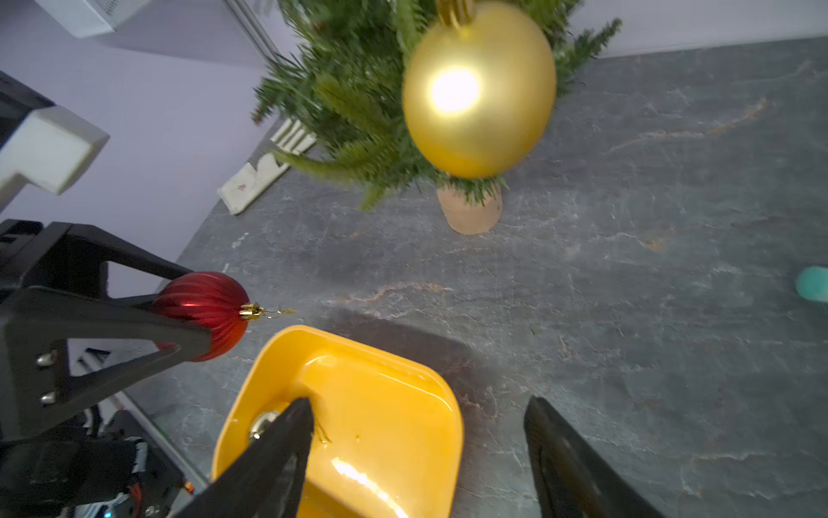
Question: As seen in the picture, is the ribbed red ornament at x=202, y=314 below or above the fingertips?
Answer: In the picture, the ribbed red ornament at x=202, y=314 is above the fingertips.

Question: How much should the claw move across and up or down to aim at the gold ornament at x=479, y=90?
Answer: Move 20 mm to the right and 90 mm up.

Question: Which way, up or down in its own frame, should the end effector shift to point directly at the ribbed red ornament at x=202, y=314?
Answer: In the end effector's frame, pointing straight at the ribbed red ornament at x=202, y=314 requires the gripper to move down.

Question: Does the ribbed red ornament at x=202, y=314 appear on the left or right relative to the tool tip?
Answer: Left, no doubt.

